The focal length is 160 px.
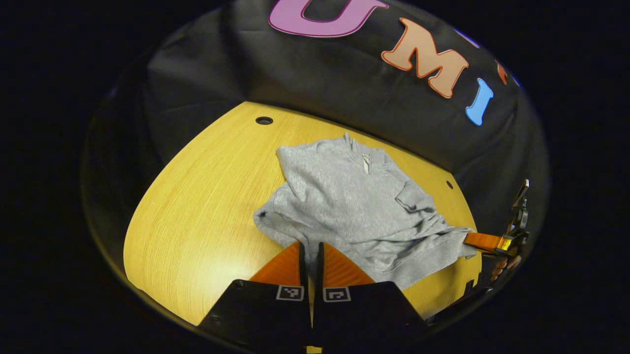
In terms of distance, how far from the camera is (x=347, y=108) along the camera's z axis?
0.431 metres

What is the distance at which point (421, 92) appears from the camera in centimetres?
32.9

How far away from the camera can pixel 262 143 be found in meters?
0.363

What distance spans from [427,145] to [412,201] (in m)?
0.343

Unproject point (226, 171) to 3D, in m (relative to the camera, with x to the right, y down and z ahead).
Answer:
(-0.176, -0.019, 0.280)

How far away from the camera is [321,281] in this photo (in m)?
0.078

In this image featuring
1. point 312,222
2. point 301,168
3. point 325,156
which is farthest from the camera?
point 325,156

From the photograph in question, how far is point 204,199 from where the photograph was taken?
223 millimetres

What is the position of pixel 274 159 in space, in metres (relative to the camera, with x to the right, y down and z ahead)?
(-0.088, -0.051, 0.337)

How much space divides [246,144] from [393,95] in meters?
0.443

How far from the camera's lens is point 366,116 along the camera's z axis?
0.444 meters

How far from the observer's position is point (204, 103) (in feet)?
1.222

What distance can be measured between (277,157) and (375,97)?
34.5 cm

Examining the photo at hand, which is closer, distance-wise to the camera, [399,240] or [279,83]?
[399,240]

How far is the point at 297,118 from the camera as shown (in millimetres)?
493

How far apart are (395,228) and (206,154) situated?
1.416 ft

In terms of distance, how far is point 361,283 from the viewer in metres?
0.073

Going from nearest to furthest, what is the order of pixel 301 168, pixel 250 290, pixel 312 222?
1. pixel 250 290
2. pixel 312 222
3. pixel 301 168

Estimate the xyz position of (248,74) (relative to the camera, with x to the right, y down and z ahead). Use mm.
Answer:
(-195, -350, 332)

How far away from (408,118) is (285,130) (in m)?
0.399

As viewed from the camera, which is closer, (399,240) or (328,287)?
(328,287)

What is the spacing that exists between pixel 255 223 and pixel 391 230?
0.755 ft

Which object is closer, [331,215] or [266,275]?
[266,275]
